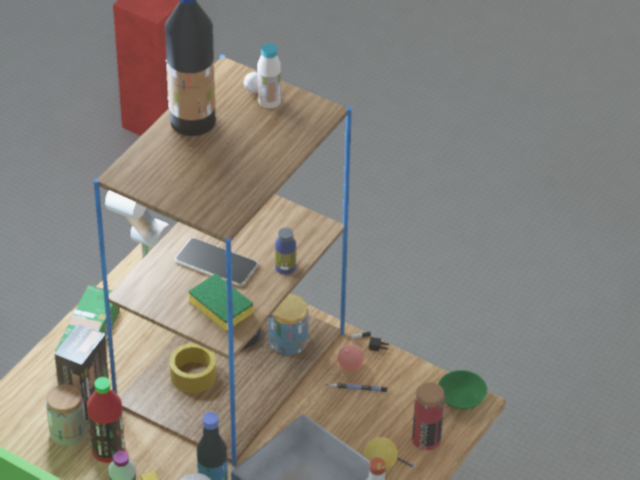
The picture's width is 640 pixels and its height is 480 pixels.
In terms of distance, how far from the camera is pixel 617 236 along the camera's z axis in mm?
5790

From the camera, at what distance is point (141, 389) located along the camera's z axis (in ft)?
13.85

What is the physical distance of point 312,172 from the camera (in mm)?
5964

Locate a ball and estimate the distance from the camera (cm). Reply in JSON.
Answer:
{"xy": [381, 450], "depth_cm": 404.9}

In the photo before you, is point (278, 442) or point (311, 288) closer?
point (278, 442)

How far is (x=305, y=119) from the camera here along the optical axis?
12.737 feet

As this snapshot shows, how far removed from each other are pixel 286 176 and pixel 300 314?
0.54 m

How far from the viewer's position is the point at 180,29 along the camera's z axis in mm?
3676

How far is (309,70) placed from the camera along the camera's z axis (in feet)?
20.66

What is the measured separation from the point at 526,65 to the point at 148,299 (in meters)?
2.64

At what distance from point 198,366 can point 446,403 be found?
530 mm

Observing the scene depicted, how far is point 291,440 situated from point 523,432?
129.6cm

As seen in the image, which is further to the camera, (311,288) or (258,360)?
(311,288)

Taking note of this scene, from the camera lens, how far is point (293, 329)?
423.4 centimetres

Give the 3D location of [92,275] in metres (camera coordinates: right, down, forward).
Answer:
(-0.637, 0.099, 5.651)

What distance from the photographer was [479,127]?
20.068ft

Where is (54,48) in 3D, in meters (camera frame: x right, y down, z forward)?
(-0.835, -0.603, 6.356)

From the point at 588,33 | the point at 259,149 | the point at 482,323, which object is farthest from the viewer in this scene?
the point at 588,33
